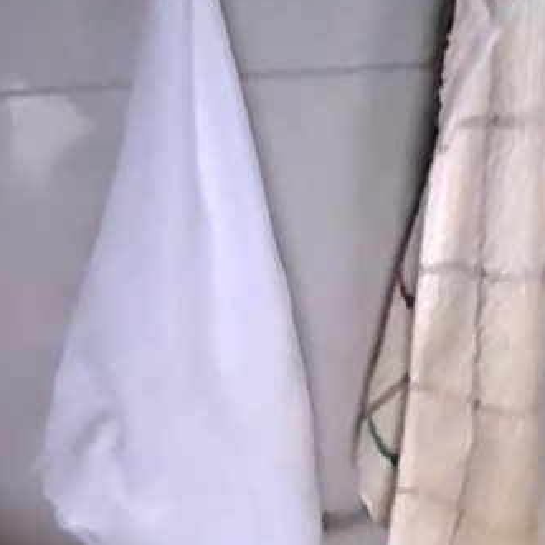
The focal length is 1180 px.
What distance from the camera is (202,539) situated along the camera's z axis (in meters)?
0.446

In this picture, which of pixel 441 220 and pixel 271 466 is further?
pixel 271 466

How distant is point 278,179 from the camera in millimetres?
427

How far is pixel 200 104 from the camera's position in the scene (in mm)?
356

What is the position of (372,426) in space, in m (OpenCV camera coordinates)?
(0.040, 0.062, 0.466)

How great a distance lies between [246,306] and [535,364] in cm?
10.0

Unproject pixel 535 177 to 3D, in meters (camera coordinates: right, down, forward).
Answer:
(0.083, -0.030, 0.367)

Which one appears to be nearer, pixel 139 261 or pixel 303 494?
pixel 139 261

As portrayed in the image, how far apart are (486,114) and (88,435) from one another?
0.179 meters

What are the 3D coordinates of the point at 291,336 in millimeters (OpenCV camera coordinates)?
(7, 23, 418)

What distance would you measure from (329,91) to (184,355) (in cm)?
10.4

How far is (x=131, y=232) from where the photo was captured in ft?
1.265

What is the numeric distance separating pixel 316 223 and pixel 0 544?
208mm

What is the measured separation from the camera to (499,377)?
0.395 metres

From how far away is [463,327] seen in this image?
1.309 ft

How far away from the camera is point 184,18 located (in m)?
0.337

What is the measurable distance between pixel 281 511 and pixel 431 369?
0.280 ft

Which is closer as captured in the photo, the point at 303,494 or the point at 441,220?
the point at 441,220

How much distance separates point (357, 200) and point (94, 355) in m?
0.111

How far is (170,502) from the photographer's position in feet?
1.434

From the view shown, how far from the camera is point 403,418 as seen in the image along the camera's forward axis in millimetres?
441
